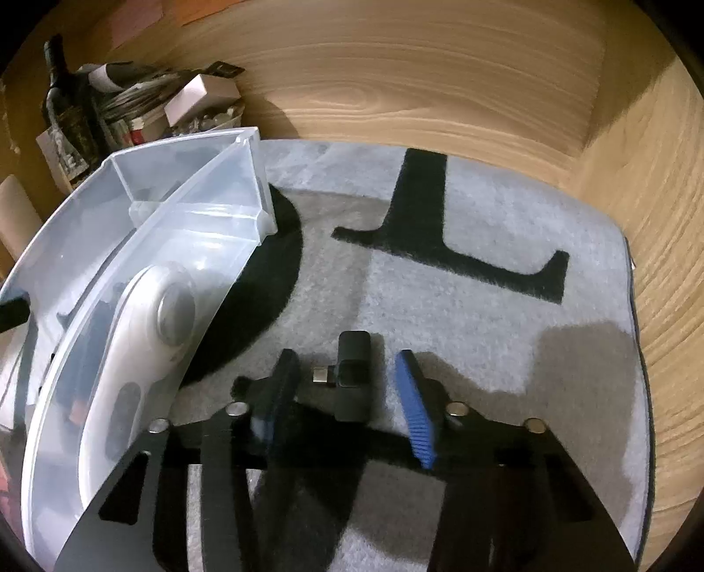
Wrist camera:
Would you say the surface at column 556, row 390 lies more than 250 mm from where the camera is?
No

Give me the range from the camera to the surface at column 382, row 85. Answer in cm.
Estimated at 23.3 cm.

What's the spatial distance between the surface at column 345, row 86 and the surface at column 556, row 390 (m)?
The distance is about 0.335 m.

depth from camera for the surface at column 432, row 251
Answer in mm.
About 164 mm.

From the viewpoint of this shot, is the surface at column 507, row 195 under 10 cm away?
No

